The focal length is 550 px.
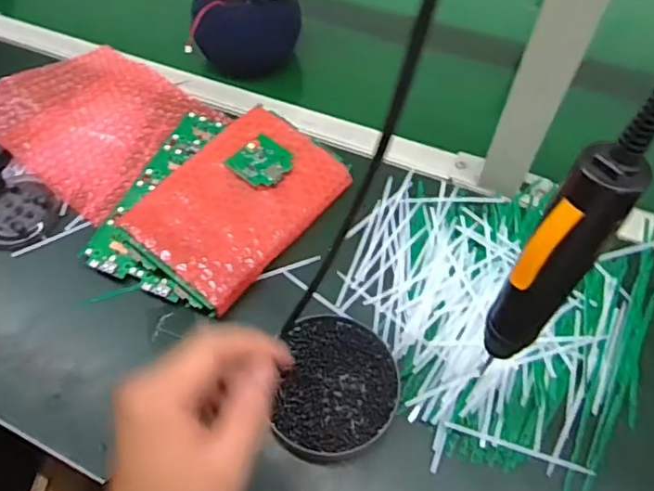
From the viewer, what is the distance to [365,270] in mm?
526

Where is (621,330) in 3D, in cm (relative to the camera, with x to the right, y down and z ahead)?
(25.4, 7.3, 49.9)

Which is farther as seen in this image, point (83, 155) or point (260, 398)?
point (83, 155)

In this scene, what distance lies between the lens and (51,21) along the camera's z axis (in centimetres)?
91.1

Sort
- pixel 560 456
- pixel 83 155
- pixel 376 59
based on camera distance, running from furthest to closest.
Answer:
1. pixel 376 59
2. pixel 83 155
3. pixel 560 456

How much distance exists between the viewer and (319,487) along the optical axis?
16.97 inches

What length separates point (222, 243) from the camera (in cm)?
50.0

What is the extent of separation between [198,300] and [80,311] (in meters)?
0.159

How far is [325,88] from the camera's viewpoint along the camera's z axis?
75.5 cm

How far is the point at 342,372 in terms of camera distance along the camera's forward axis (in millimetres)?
462

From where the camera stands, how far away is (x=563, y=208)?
25.9cm

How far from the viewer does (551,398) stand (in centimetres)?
46.3

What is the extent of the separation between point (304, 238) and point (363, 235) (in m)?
0.059

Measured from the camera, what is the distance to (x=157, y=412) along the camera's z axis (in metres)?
0.274

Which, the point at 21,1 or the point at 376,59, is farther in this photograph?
the point at 21,1

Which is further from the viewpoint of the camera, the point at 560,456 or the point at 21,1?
the point at 21,1

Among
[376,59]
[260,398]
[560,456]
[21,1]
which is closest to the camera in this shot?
[260,398]

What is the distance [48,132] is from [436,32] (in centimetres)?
50.0

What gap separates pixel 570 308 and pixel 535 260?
0.254 meters

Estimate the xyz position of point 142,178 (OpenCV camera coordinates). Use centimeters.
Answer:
(-19.9, -7.2, 57.3)

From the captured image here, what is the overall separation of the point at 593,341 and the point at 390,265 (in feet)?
0.600

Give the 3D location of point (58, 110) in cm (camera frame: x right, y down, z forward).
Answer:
(-31.6, -15.8, 61.7)

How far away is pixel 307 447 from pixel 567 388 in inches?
8.61
